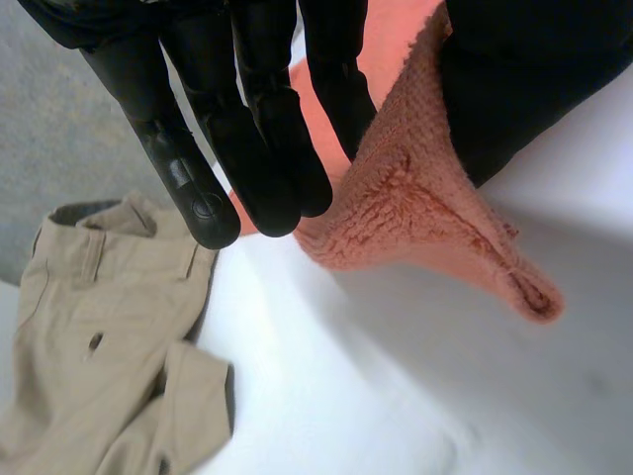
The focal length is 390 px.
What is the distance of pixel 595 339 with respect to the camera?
0.114m

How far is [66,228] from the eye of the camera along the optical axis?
15.35 inches

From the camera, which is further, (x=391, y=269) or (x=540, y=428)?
(x=391, y=269)

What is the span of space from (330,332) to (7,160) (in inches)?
21.59

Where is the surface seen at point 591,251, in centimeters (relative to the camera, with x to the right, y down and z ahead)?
(9.1, 0.4, 12.7)

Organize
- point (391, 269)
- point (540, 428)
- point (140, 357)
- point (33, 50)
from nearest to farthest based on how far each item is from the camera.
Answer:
point (540, 428) → point (391, 269) → point (140, 357) → point (33, 50)

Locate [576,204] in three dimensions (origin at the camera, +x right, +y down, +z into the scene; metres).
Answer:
(0.094, -0.013, 0.141)

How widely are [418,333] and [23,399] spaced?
359 mm

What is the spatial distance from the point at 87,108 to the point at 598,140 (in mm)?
595

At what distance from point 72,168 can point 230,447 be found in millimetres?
496

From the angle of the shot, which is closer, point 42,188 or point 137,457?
point 137,457

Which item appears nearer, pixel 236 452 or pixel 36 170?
pixel 236 452

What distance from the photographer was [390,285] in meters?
0.187

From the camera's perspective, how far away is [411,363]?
0.519ft

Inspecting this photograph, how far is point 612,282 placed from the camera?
119 mm

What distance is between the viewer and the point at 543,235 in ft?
0.466

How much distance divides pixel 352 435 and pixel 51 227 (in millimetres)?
374

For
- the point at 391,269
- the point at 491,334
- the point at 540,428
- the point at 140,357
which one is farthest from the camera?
the point at 140,357

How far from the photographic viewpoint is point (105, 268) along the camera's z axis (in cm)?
40.5

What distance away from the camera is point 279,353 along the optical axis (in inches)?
9.14

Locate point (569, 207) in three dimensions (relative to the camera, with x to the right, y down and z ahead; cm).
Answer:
(9.2, -1.2, 14.1)

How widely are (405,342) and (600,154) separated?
10.3cm

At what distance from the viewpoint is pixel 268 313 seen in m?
0.262
